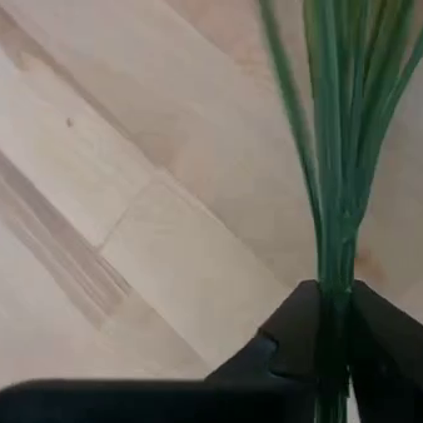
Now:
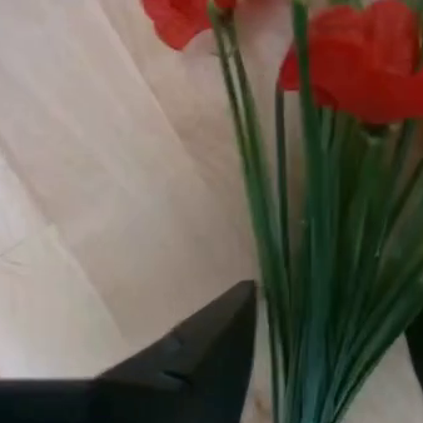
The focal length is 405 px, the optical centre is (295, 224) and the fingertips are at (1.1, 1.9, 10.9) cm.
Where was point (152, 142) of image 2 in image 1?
[217, 77]
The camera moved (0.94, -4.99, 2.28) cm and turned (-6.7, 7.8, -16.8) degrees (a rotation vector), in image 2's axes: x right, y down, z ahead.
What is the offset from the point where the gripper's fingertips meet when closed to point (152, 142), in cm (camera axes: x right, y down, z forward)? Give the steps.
In image 1: (217, 77)
Lens distortion: small
Without the rotation = (217, 77) rotated by (6.7, -7.8, 16.8) degrees = (211, -11)
Parallax in y = -11 - 142 = -153 px
Pixels from centre = -11 - 224 = -235 px
Depth = (focal length · move down - pixels from centre · move ahead) / parallax = (405 · (-4.99) - (-235) · 2.28) / (-153) = (-2020.95 - (-535.8)) / (-153) = -1485.15 / (-153) = 9.7 cm
Right of the camera = (x - centre x) · depth / focal length = (152 - 295) · 9.7 / 405 = -3.4 cm
Down from the camera = (y - centre y) · depth / focal length = (142 - 224) · 9.7 / 405 = -2.0 cm
Offset = (right, down, depth) - fingertips = (-3.4, -2.0, 9.7) - (1.1, 1.9, 10.9) = (-4.5, -3.9, -1.2) cm
Between the fingers? no
